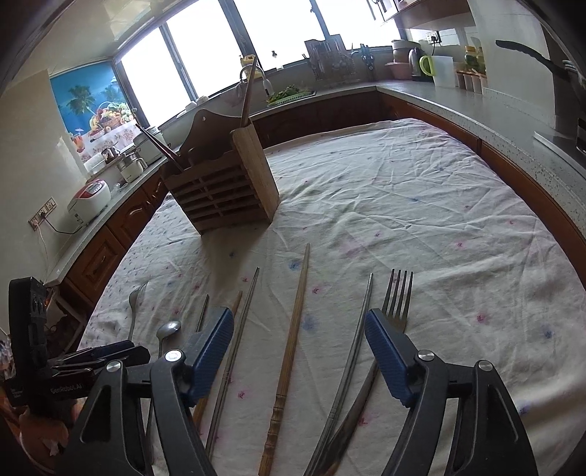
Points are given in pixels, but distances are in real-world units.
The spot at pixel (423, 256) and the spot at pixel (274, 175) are 0.332 m apart.
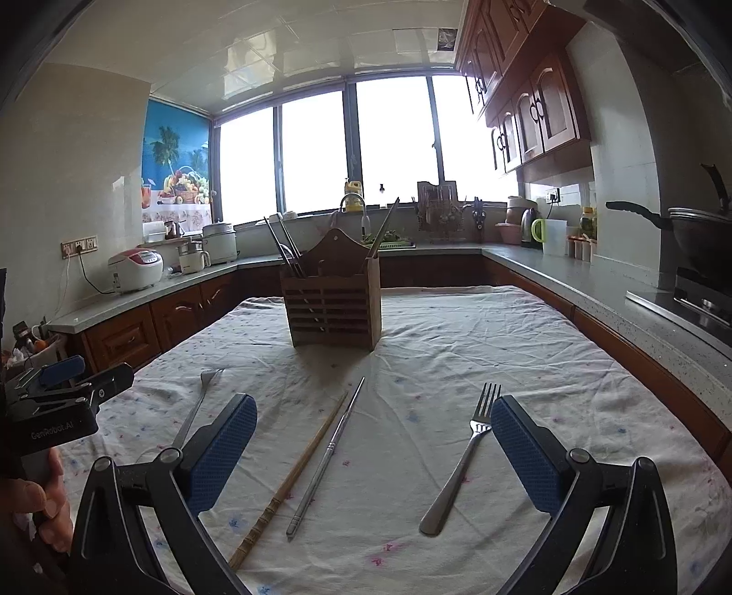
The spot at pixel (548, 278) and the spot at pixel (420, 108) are 1.981 m apart.
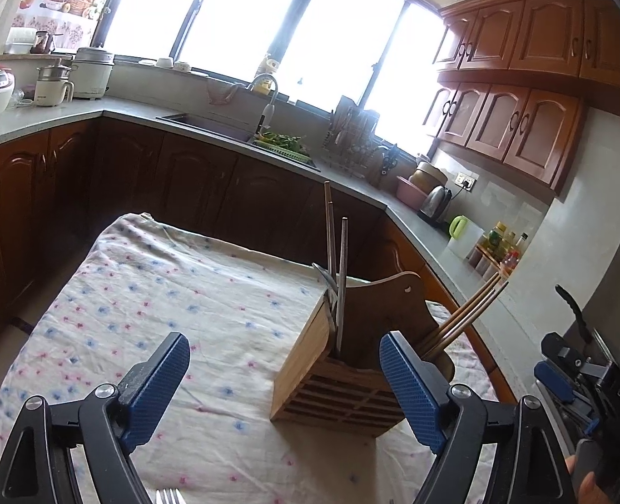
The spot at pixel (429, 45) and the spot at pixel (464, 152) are 0.882 m apart.
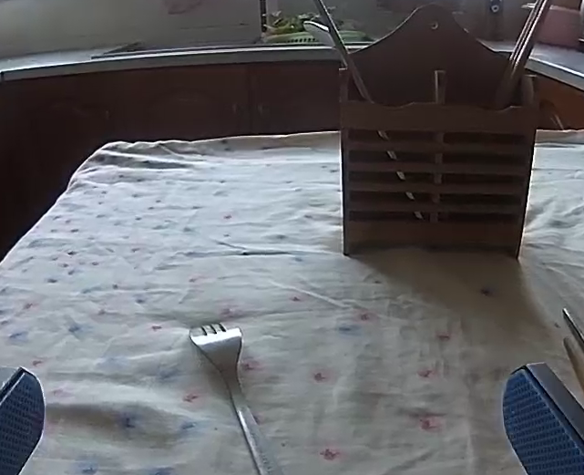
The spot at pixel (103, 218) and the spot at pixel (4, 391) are 0.429 m apart.
